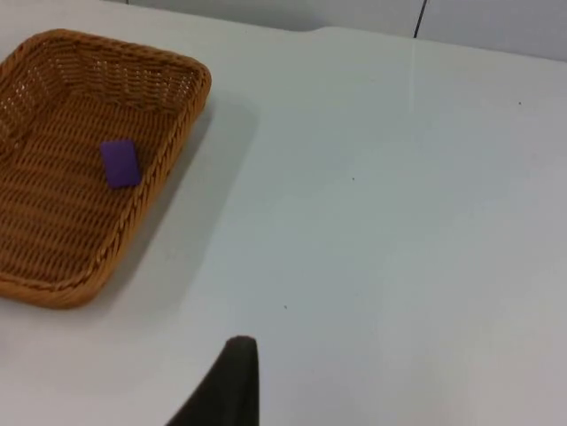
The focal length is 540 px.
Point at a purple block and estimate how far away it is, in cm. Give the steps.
Location: (119, 153)
Edges: (116, 141), (125, 187)
Size in the image = sqrt((125 - 116)^2 + (187 - 141)^2) = 47 px
Actual size ≈ 4.3 cm
Distance = focal length * actual size / size in the image = 540 * 4.3 / 47 = 49.4 cm
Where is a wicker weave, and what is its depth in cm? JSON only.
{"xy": [77, 90], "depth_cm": 58.8}
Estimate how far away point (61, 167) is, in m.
0.520
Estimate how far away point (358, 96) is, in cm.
63.5
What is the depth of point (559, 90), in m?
0.673
